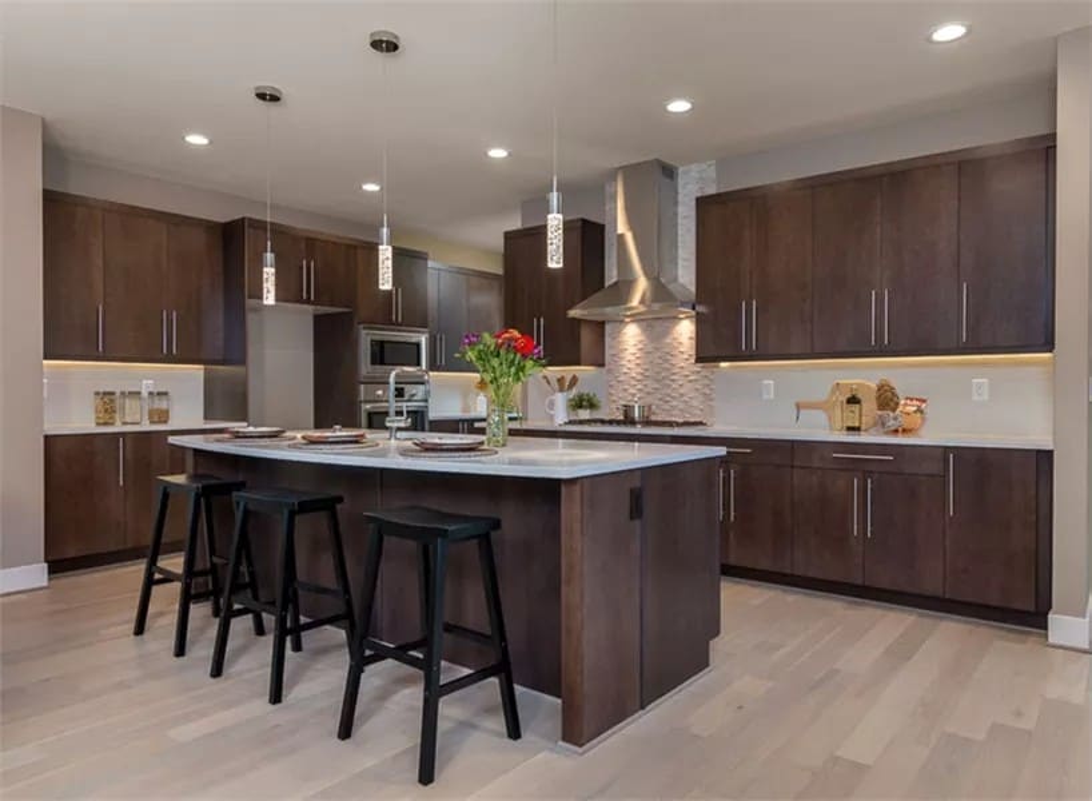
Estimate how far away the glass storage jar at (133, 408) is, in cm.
513.3
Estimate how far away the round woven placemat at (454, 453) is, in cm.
268.0
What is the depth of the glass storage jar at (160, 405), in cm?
529.1
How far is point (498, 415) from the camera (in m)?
3.127
